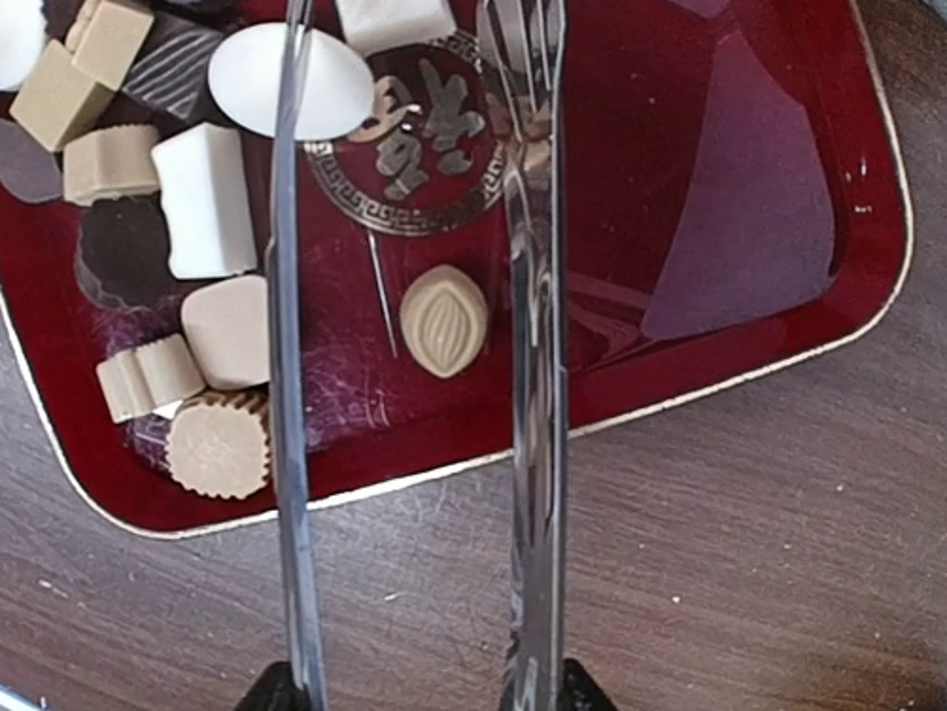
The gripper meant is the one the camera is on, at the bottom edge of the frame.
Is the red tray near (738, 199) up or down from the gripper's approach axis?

up

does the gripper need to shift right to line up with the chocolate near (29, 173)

No

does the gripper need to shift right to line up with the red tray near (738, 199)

Yes

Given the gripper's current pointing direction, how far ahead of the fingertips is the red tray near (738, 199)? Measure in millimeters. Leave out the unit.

92

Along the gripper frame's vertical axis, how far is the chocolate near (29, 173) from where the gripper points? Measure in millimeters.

71 up

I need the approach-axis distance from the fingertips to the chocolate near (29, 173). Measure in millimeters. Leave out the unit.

91

